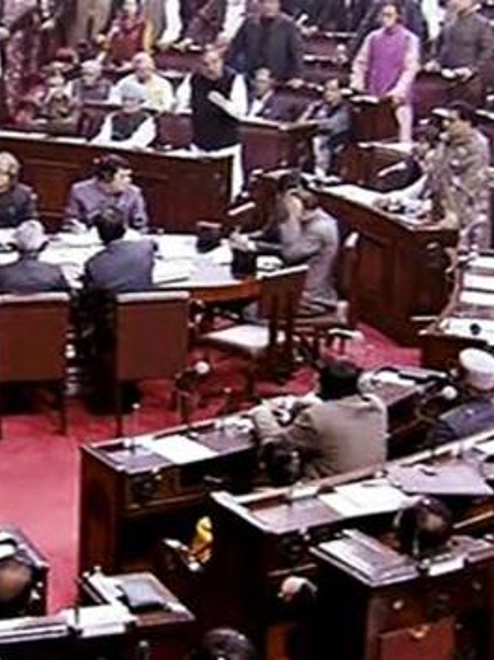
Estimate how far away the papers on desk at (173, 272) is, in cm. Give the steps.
Endpoints: (152, 274), (195, 268)
True size ≈ 26.3 cm
Size in the image = √((195 − 152)² + (274 − 268)²) = 43 px
Focal length ≈ 1910 px
Depth = focal length × true size ÷ size in the image = 1910 × 26.3 ÷ 43 = 1168.2 cm
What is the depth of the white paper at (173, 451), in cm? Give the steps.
Endpoints: (139, 442), (217, 455)
True size ≈ 33.9 cm
Size in the image = √((217 − 139)² + (455 − 442)²) = 79 px
Depth = focal length × true size ÷ size in the image = 1910 × 33.9 ÷ 79 = 819.6 cm
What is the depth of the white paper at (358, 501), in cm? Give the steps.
Endpoints: (324, 503), (405, 493)
True size ≈ 31.8 cm
Size in the image = √((405 − 324)² + (503 − 493)²) = 82 px
Depth = focal length × true size ÷ size in the image = 1910 × 31.8 ÷ 82 = 740.7 cm
